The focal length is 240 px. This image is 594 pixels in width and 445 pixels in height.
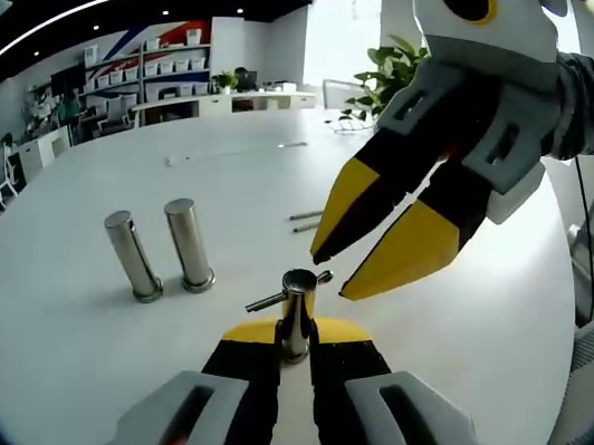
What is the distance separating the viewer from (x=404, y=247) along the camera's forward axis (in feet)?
0.255

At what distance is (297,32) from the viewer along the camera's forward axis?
362.1 cm

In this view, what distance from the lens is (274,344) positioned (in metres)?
0.082

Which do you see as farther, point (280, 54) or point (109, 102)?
point (280, 54)

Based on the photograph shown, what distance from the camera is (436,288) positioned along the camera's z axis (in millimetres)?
170

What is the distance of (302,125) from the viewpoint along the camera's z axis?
0.709 meters

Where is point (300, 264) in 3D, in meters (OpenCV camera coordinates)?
(0.003, 0.034, 0.191)

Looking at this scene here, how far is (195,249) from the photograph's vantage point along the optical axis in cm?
14.2

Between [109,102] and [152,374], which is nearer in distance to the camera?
[152,374]

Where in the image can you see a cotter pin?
(278, 299)

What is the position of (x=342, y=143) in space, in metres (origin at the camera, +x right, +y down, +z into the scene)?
(0.109, -0.189, 0.539)

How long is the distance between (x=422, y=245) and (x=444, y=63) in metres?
0.105

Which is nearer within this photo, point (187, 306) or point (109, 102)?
point (187, 306)

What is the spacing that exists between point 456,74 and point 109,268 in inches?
11.31

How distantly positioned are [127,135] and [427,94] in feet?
2.899

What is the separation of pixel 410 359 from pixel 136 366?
169 mm

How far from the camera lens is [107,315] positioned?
0.123 meters

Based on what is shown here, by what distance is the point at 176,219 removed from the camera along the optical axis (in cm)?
12.6
